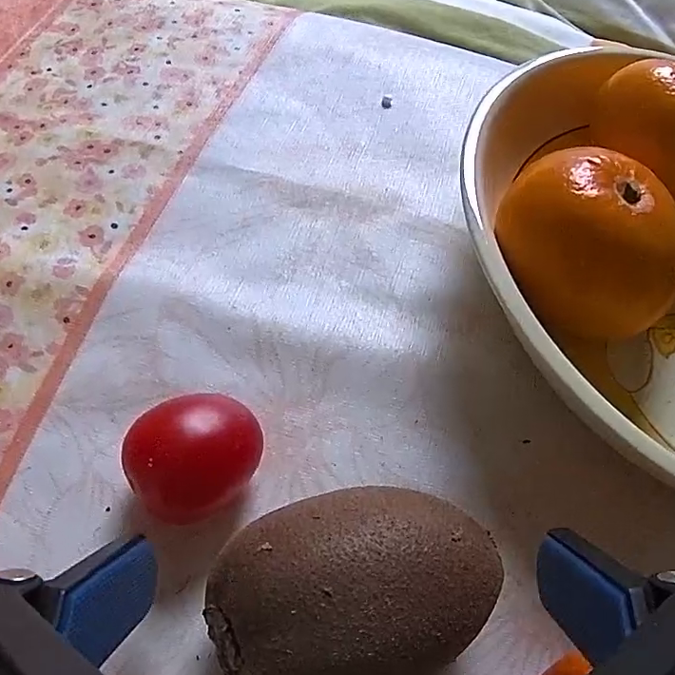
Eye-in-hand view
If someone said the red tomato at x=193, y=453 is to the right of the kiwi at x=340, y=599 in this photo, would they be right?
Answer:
no
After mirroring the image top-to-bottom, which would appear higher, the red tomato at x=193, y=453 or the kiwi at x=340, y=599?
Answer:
the kiwi
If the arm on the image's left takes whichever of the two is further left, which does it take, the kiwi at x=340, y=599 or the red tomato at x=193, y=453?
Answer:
the red tomato
